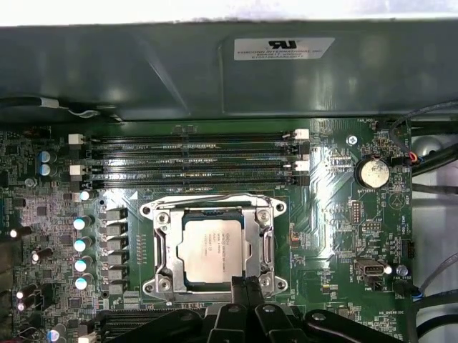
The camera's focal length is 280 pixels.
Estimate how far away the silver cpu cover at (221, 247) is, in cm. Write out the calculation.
Real span ≈ 8.3 cm
Opposite edges: (155, 249), (274, 246)
Apparent span = √((274 - 155)² + (249 - 246)²) = 119 px
Distance = focal length × real span / apparent span = 280 × 8.3 / 119 = 19.5 cm
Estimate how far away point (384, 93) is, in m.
0.146
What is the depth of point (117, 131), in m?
0.198
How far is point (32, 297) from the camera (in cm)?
19.3
